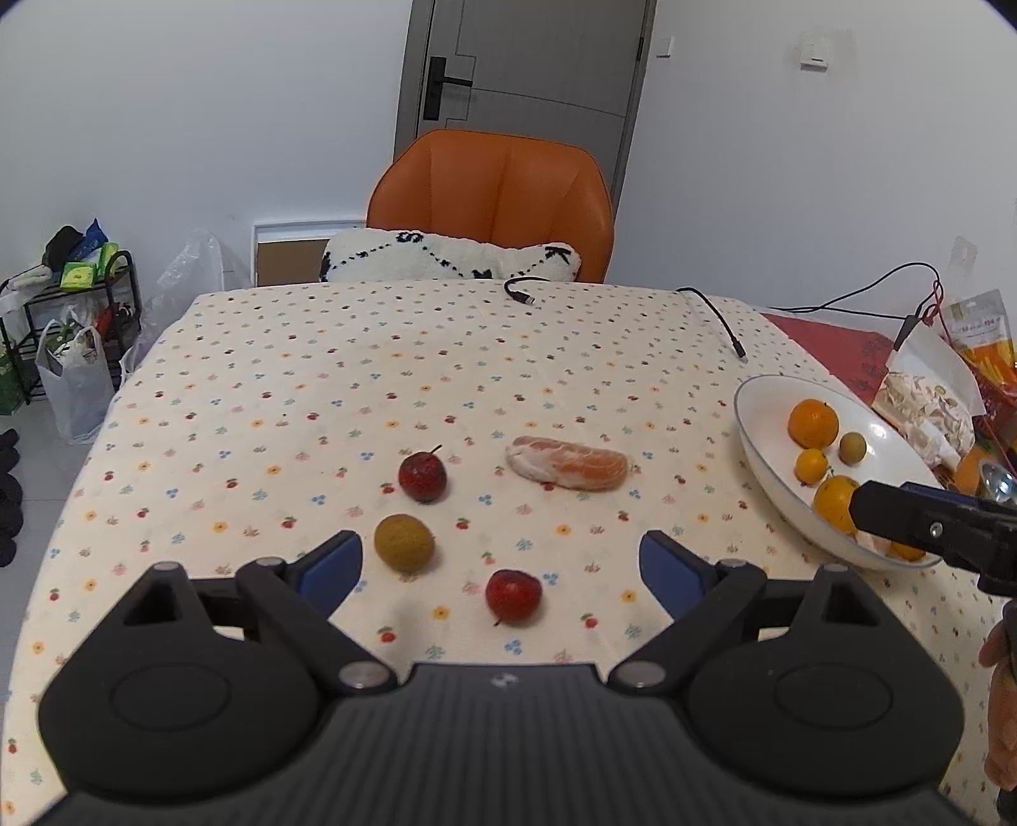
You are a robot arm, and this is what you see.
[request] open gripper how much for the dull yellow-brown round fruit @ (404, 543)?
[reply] 0.027 meters
